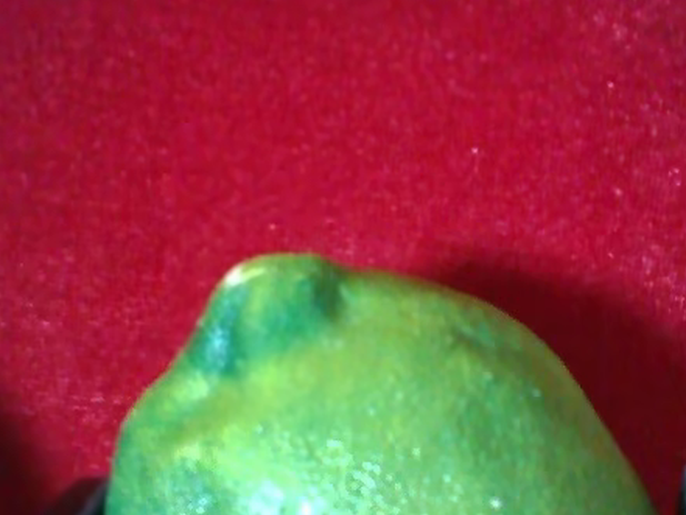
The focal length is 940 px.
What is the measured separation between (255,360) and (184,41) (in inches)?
2.71

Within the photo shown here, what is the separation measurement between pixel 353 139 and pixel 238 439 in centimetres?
6.6

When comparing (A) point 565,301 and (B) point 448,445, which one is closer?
(B) point 448,445

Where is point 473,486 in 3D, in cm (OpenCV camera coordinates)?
(1.2, 2.2, 8.8)

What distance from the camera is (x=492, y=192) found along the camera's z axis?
14.5cm

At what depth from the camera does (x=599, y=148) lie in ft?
0.47

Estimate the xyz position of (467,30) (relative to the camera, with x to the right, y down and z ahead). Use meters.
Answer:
(0.019, -0.034, 0.142)

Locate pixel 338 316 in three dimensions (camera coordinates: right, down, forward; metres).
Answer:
(0.000, 0.006, 0.099)

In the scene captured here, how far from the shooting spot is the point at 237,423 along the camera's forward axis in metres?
0.09

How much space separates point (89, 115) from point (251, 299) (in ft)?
0.21

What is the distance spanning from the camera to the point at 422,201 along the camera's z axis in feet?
0.48

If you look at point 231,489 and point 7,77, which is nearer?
point 231,489

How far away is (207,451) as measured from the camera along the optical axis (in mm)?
92

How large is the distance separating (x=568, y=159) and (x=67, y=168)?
0.08 meters

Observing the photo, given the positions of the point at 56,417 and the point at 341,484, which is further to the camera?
the point at 56,417

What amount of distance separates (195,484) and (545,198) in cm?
7.6

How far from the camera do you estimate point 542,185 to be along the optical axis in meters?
0.14

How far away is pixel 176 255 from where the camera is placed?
153 millimetres

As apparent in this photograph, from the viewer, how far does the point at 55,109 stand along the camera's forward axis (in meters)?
0.15

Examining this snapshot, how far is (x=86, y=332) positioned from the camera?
156 millimetres
